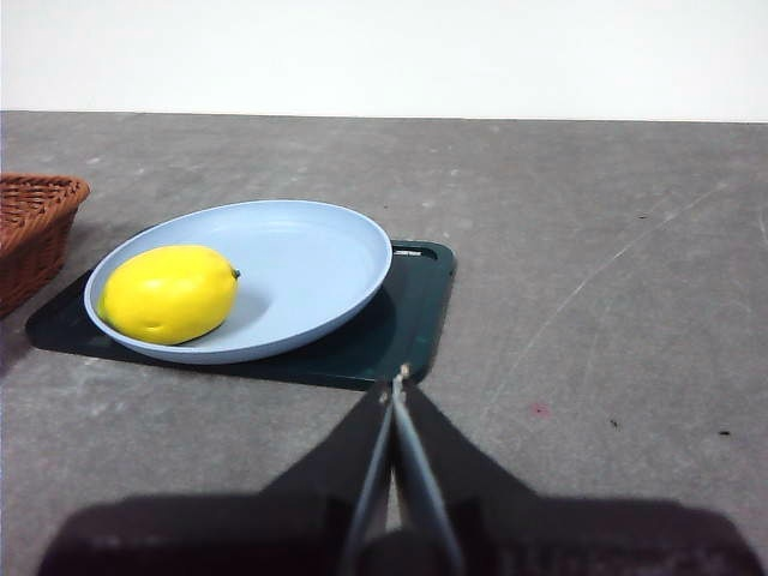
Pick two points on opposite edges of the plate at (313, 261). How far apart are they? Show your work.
Actual span ≈ 18.8 cm
Opposite edges: (87, 313), (392, 252)
Span in the image = sqrt((392 - 87)^2 + (313 - 252)^2) = 311 px
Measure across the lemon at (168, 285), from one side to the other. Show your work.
Actual span ≈ 5.7 cm
Opposite edges: (168, 246), (168, 343)
Span in the image = 343 - 246 = 97 px
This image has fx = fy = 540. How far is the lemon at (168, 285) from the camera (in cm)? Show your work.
Distance from the camera = focal length * actual span / span in the image = 540 * 5.7 / 97 = 31.7 cm
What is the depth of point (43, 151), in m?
0.666
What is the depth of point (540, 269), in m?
0.404
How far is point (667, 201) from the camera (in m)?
0.490
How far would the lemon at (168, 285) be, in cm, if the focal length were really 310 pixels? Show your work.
Distance from the camera = focal length * actual span / span in the image = 310 * 5.7 / 97 = 18.2 cm
